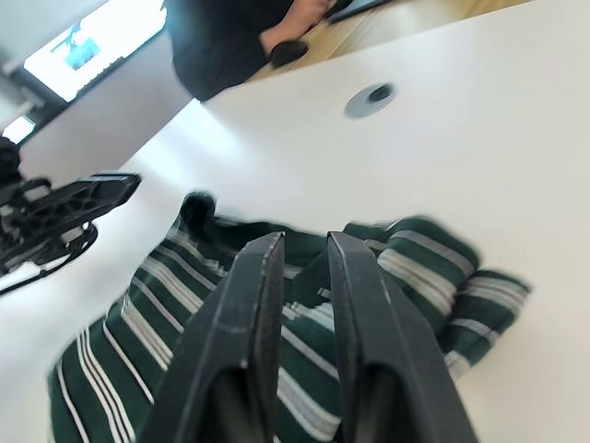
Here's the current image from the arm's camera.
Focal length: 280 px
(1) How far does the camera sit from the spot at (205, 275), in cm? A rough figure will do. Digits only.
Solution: 24
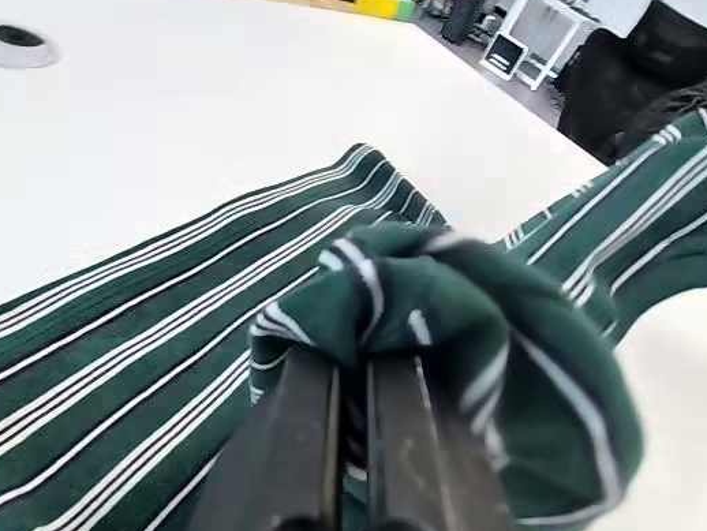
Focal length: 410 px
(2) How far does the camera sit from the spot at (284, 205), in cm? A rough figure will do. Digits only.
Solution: 28
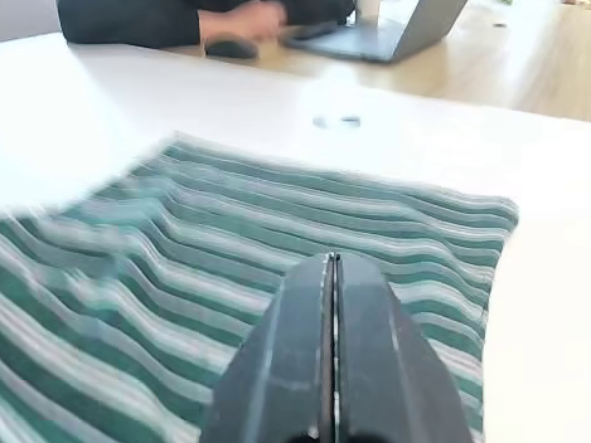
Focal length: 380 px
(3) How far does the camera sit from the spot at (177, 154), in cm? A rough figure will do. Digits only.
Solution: 34
